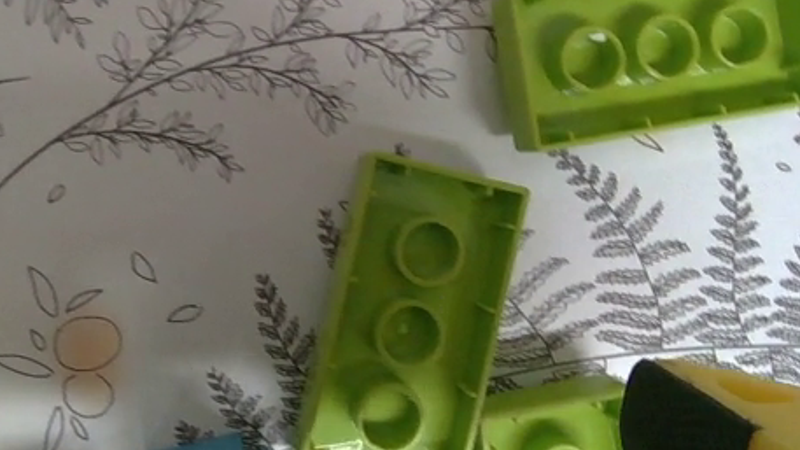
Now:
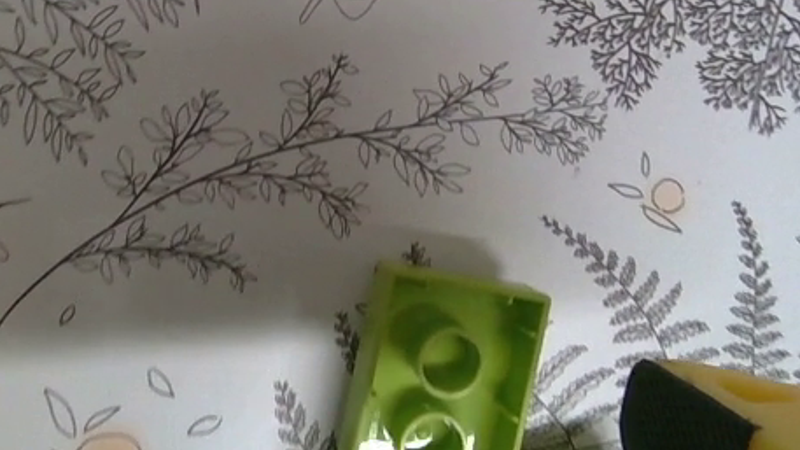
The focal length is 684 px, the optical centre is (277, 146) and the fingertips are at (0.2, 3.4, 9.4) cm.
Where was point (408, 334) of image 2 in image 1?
[388, 221]
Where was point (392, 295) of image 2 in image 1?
[373, 178]
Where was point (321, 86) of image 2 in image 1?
out of view
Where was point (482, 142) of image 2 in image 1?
[467, 50]
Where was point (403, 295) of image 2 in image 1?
[384, 184]
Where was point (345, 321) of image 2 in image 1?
[328, 217]
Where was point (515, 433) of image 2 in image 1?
[491, 323]
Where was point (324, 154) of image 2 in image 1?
[314, 52]
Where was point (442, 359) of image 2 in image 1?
[421, 248]
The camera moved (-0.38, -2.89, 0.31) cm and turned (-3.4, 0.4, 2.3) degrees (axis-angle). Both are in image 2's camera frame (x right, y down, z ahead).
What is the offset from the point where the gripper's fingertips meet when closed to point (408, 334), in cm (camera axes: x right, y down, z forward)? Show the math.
In image 1: (388, 221)
Lens distortion: small
Corrected for the turn = (388, 221) rotated by (3.4, -0.4, -2.3) degrees = (385, 176)
Disparity in y = 176 - 334 = -158 px
Pixels from centre = 176 - 146 = 30 px
Depth = (focal length × move down - pixels from centre × move ahead) / disparity = (684 × (-2.89) - 30 × 0.31) / (-158) = (-1976.76 - 9.3) / (-158) = -1986.06 / (-158) = 12.6 cm
Right of the camera = (x - centre x) × depth / focal length = (408 - 277) × 12.6 / 684 = 2.4 cm
Down from the camera = (y - centre y) × depth / focal length = (334 - 146) × 12.6 / 684 = 3.5 cm
From the fingertips = (right, down, depth) - fingertips = (2.4, 3.5, 12.6) - (0.2, 3.4, 9.4) = (2.2, 0.1, 3.2) cm
If I closed now, would that point be between the fingertips? no
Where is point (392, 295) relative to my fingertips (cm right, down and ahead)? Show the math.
In image 1: (373, 178)
Lens distortion: small
Corrected for the turn = (373, 178) rotated by (3.4, -0.4, -2.3) degrees = (368, 134)
Disparity in y = 134 - 295 = -161 px
Pixels from centre = 134 - 146 = -12 px
Depth = (focal length × move down - pixels from centre × move ahead) / disparity = (684 × (-2.89) - (-12) × 0.31) / (-161) = (-1976.76 - (-3.72)) / (-161) = -1973.04 / (-161) = 12.3 cm
Right of the camera = (x - centre x) × depth / focal length = (392 - 277) × 12.3 / 684 = 2.1 cm
Down from the camera = (y - centre y) × depth / focal length = (295 - 146) × 12.3 / 684 = 2.7 cm
From the fingertips = (right, down, depth) - fingertips = (2.1, 2.7, 12.3) - (0.2, 3.4, 9.4) = (1.9, -0.7, 2.9) cm
If I closed now, would that point be between the fingertips? no
